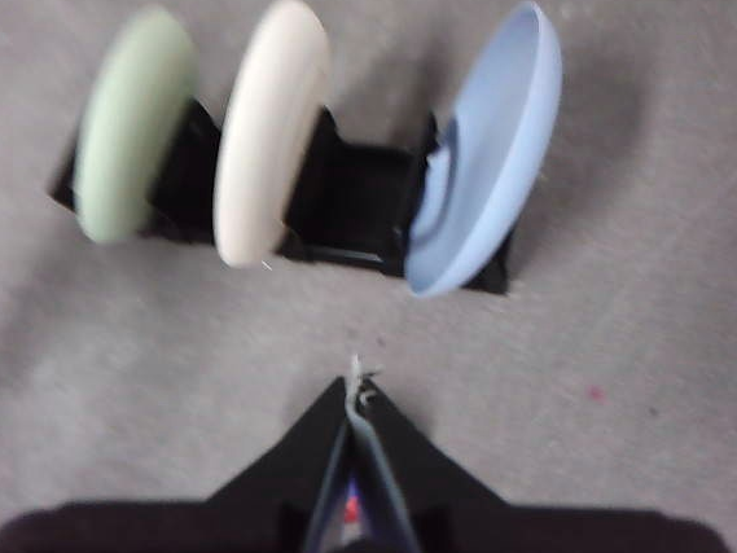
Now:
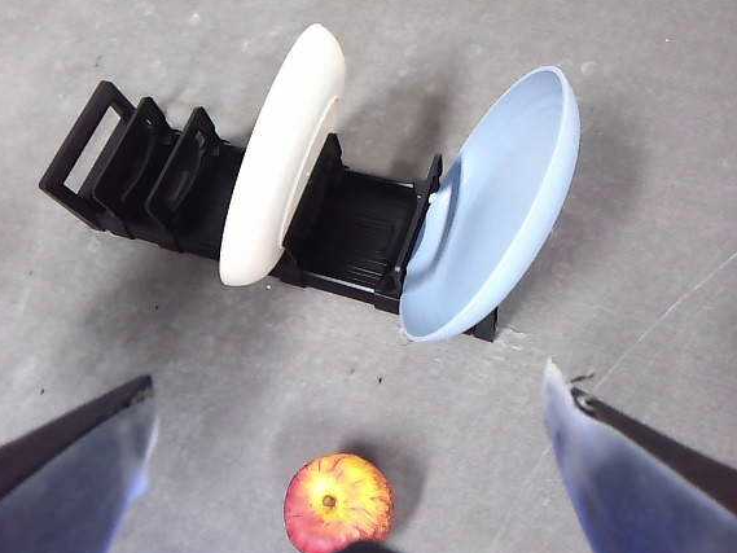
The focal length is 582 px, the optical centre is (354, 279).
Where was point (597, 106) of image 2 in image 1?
[582, 47]
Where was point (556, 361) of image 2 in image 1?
[557, 306]
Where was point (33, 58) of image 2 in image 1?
[33, 77]
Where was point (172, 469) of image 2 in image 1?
[190, 449]
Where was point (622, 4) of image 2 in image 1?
out of view
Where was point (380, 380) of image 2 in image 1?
[380, 342]
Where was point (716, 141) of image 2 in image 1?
[706, 65]
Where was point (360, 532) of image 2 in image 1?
hidden
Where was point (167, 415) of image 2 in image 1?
[182, 398]
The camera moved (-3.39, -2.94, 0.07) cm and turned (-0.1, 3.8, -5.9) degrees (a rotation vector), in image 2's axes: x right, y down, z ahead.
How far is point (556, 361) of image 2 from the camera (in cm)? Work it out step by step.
Match in image 1: (557, 306)
Lens distortion: small
With the camera's turn undone = (557, 306) rotated by (0.1, -3.8, 5.9) degrees = (511, 323)
Shift in x = 511 - 556 = -45 px
Pixels from centre = 511 - 354 = 157 px
Depth = (focal length * move right - pixels from centre * move ahead) / shift = (582 * (-3.39) - 157 * 0.07) / (-45) = (-1972.98 - 10.99) / (-45) = -1983.97 / (-45) = 44.1 cm
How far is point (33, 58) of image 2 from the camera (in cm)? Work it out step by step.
Match in image 1: (33, 77)
Lens distortion: small
With the camera's turn undone = (33, 77) rotated by (0.1, -3.8, 5.9) degrees = (4, 33)
Shift in x = 4 - 33 = -29 px
Pixels from centre = 4 - 354 = -350 px
Depth = (focal length * move right - pixels from centre * move ahead) / shift = (582 * (-3.39) - (-350) * 0.07) / (-29) = (-1972.98 - (-24.5)) / (-29) = -1948.48 / (-29) = 67.2 cm
